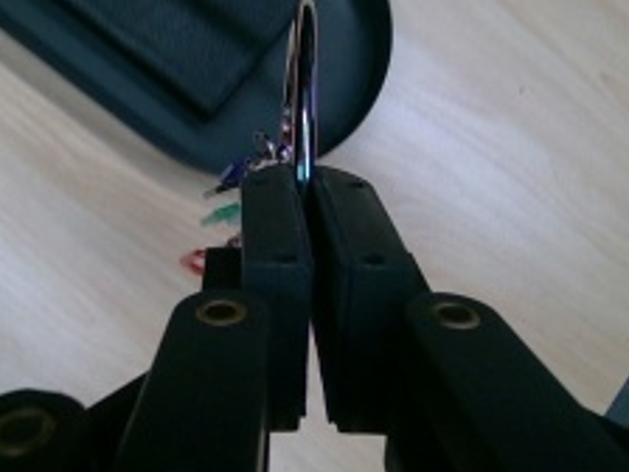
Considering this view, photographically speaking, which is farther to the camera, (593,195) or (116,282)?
(593,195)

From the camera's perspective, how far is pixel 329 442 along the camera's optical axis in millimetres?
353

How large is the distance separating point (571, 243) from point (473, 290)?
0.068 metres

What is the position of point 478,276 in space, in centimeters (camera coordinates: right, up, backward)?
(9.4, -2.3, -36.8)

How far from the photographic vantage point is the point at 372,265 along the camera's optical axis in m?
0.081

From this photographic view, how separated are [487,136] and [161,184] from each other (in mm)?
190

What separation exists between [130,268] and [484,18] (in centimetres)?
24.8

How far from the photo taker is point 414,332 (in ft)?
0.237

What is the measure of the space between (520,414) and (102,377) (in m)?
0.301

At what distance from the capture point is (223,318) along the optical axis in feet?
0.239

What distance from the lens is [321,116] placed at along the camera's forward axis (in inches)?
13.38

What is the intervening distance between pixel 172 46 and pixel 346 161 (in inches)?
4.56

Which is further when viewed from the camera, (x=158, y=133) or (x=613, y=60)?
(x=613, y=60)

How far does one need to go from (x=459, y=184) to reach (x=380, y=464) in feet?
0.547

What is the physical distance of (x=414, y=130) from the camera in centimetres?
35.5

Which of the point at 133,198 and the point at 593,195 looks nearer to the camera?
the point at 133,198

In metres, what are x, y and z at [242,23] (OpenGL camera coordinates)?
(-0.040, 0.117, -0.328)

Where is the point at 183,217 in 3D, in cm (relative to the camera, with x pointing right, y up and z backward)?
(-7.1, 1.0, -32.8)

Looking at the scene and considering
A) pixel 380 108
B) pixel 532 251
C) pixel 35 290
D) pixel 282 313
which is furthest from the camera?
pixel 532 251

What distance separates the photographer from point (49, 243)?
31.3 centimetres

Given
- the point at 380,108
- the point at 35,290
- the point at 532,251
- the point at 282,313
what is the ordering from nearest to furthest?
the point at 282,313, the point at 35,290, the point at 380,108, the point at 532,251

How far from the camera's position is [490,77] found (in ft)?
1.192

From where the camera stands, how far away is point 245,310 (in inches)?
2.87
